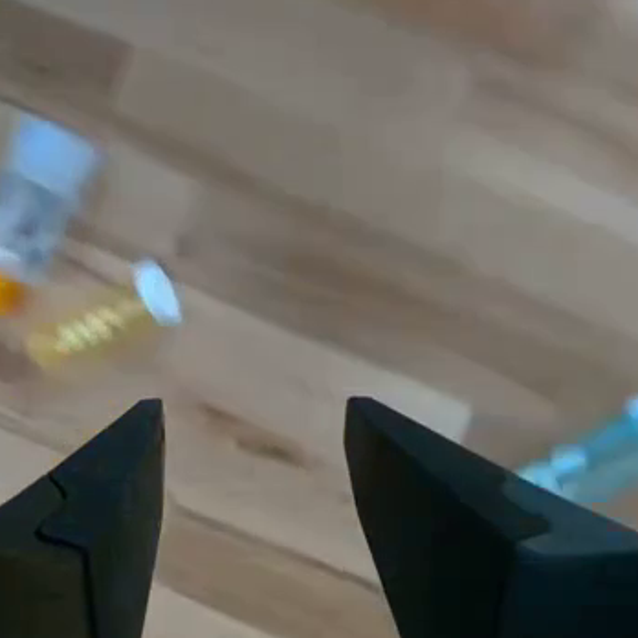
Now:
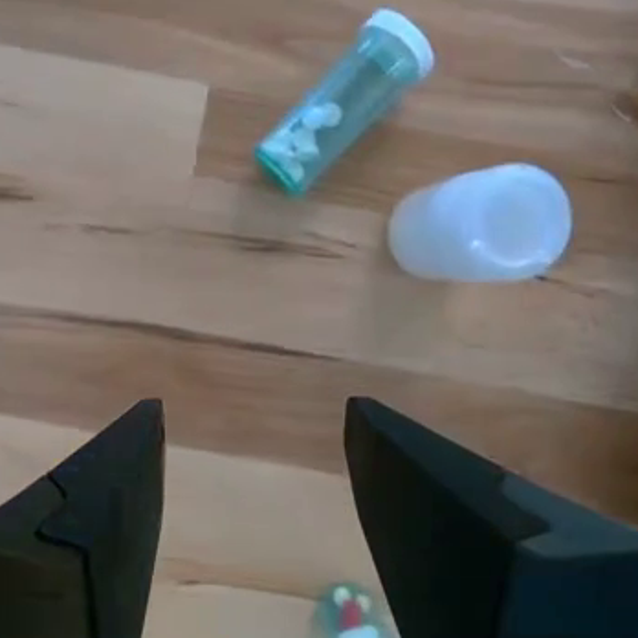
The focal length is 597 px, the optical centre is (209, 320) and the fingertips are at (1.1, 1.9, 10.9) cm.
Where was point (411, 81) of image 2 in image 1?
out of view
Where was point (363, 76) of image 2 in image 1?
[616, 444]
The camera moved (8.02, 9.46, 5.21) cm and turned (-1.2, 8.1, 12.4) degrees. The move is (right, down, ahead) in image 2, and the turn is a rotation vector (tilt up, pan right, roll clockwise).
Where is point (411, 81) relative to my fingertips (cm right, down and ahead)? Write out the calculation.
Match in image 1: out of view, so can't triangulate
Depth: about 19.8 cm
Right of the camera = (x - centre x) * depth / focal length = (411 - 209) * 19.8 / 597 = 6.7 cm
Down from the camera = (y - centre y) * depth / focal length = (81 - 320) * 19.8 / 597 = -7.9 cm
Offset = (right, down, depth) - fingertips = (6.7, -7.9, 19.8) - (1.1, 1.9, 10.9) = (5.6, -9.8, 8.9) cm
Between the fingers? no
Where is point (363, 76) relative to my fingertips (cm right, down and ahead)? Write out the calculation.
Match in image 1: (616, 444)
Lens distortion: small
Without the rotation = (616, 444) rotated by (1.2, -8.1, -12.4) degrees = (516, 348)
Parallax in y = 348 - 76 = 272 px
Pixels from centre = 348 - 320 = 28 px
Depth = (focal length * move down - pixels from centre * move ahead) / parallax = (597 * 9.46 - 28 * 5.21) / 272 = (5647.62 - 145.88) / 272 = 5501.74 / 272 = 20.2 cm
Right of the camera = (x - centre x) * depth / focal length = (363 - 209) * 20.2 / 597 = 5.2 cm
Down from the camera = (y - centre y) * depth / focal length = (76 - 320) * 20.2 / 597 = -8.3 cm
Offset = (right, down, depth) - fingertips = (5.2, -8.3, 20.2) - (1.1, 1.9, 10.9) = (4.1, -10.2, 9.3) cm
Between the fingers? no
